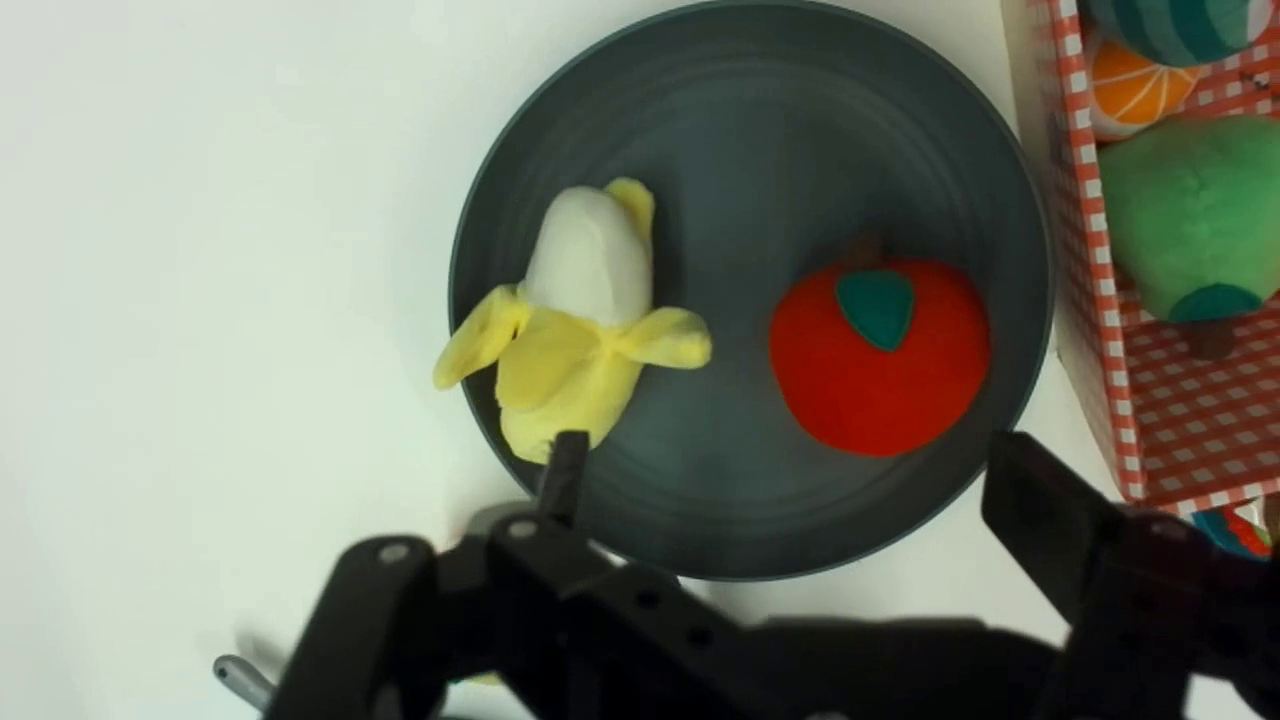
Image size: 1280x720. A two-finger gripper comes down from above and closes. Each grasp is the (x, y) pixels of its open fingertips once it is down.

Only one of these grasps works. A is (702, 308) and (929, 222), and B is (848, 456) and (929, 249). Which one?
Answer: B

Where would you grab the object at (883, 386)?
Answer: [[771, 395], [996, 322]]

